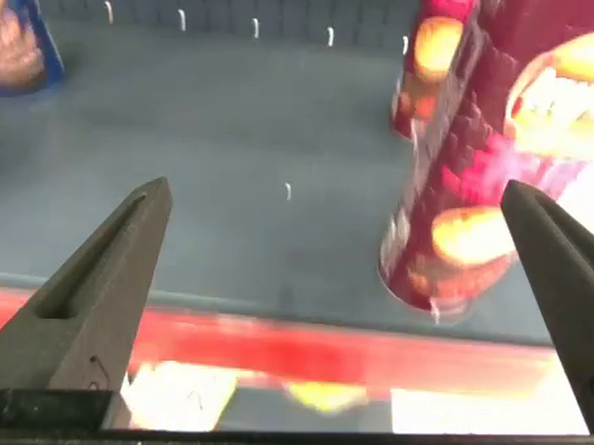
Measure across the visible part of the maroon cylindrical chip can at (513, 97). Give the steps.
Real size ~ 5.7 cm
Edge pixels: (455, 53), (591, 158)
Apparent size = sqrt((591 - 455)**2 + (158 - 53)**2) = 172 px
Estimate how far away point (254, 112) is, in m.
0.36
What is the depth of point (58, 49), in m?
0.40
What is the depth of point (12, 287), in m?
0.24
